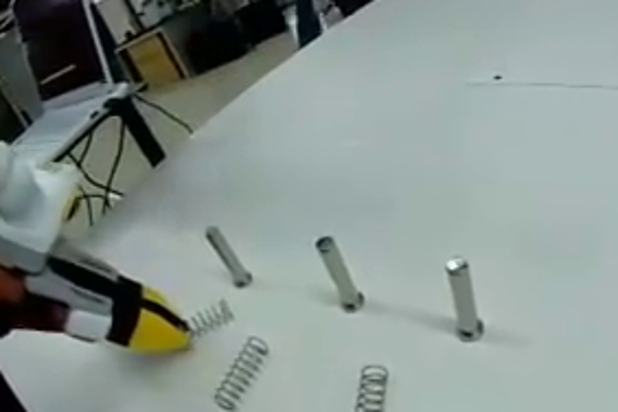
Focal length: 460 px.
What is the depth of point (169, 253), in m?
0.481
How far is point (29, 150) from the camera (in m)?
0.600
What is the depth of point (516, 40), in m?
0.569
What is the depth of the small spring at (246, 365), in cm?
32.6
